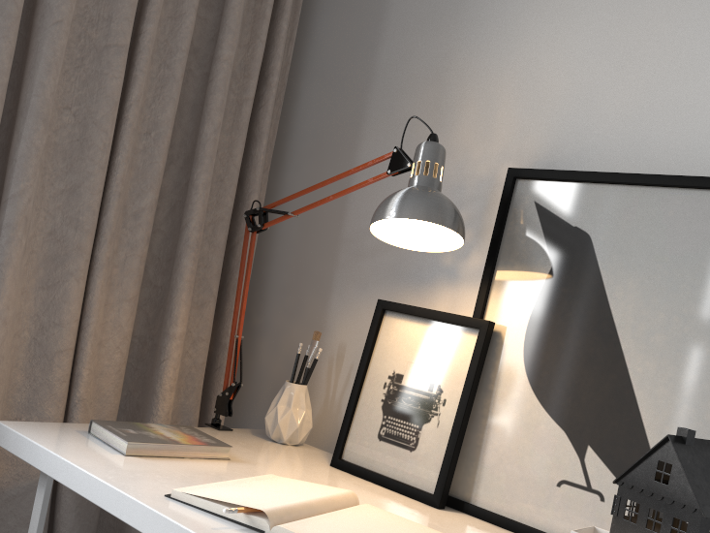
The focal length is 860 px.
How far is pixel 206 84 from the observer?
75.1 inches

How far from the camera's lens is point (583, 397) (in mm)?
1399

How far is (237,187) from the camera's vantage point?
6.56 feet

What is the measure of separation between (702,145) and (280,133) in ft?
3.33

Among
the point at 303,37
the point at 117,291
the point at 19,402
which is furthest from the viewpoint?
the point at 303,37

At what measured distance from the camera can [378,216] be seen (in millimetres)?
1457

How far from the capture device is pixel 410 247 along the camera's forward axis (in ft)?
5.16

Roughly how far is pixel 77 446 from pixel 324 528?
0.48 meters

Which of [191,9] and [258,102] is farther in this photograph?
[258,102]

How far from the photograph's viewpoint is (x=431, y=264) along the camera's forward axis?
5.68 feet

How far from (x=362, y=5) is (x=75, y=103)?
70cm

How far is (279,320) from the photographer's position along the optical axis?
199 cm

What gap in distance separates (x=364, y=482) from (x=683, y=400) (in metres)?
0.57

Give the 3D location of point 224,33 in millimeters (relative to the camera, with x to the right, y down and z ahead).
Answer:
(-283, -504, 1853)

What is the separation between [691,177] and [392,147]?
2.19 ft

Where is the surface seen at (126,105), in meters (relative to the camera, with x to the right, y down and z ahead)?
(-0.46, -0.33, 1.72)

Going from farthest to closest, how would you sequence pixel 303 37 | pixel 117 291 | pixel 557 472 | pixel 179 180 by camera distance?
pixel 303 37, pixel 179 180, pixel 117 291, pixel 557 472

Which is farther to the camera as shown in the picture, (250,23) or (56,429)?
(250,23)

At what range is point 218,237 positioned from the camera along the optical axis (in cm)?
192

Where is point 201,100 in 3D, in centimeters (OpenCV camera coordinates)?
(-34, -37, 191)

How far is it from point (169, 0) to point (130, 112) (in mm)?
278

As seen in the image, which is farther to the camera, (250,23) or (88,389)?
(250,23)

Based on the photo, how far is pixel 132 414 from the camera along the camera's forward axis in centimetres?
185
